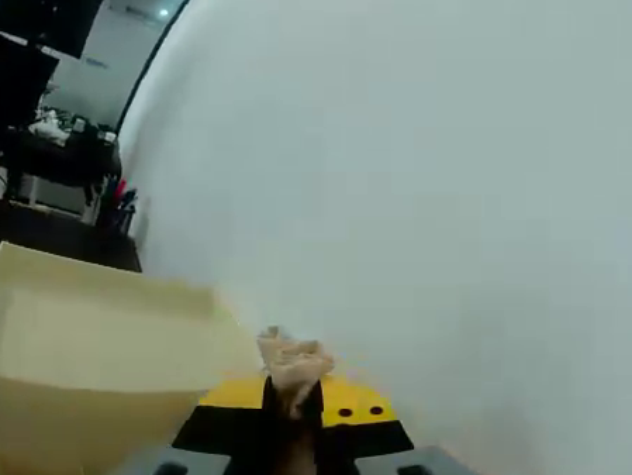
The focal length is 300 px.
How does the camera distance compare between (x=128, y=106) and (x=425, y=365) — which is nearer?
(x=425, y=365)

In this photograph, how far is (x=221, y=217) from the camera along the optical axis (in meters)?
0.306

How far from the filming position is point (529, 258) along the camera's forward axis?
4.25 inches

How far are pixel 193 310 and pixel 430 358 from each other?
18.8 centimetres

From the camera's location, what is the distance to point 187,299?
9.47 inches

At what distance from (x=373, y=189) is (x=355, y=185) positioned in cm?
1.6

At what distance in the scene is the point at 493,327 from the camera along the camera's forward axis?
4.46 inches

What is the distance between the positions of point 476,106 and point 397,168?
6.1cm

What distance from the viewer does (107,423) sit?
112 millimetres

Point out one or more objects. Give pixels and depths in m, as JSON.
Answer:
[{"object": "cabinet", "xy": [90, 338], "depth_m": 0.135}]

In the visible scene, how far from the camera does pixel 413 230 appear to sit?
15.4cm

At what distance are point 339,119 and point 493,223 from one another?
13.8cm

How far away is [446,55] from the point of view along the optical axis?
15.5 centimetres

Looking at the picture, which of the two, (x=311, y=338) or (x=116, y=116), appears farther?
(x=116, y=116)

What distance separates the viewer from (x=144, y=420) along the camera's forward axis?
12.7 centimetres

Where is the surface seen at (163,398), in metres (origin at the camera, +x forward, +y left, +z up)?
(0.133, 0.083, -0.090)

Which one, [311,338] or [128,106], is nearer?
[311,338]

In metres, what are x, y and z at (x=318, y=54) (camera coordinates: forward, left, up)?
(0.253, -0.005, 0.179)
